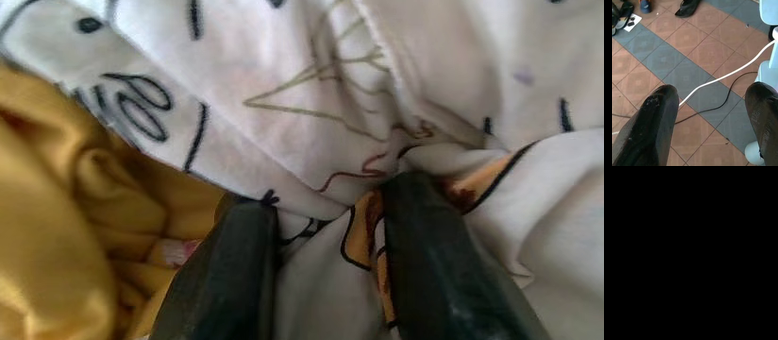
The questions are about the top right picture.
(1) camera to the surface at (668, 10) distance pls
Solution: Roughly 115.9 centimetres.
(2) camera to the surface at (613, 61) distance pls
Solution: Roughly 108.5 centimetres.
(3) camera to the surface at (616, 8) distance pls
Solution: Roughly 117.8 centimetres.
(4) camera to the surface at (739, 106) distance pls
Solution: Roughly 83.9 centimetres.
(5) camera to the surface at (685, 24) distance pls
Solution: Roughly 109.0 centimetres.
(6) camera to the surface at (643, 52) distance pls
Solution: Roughly 106.8 centimetres.
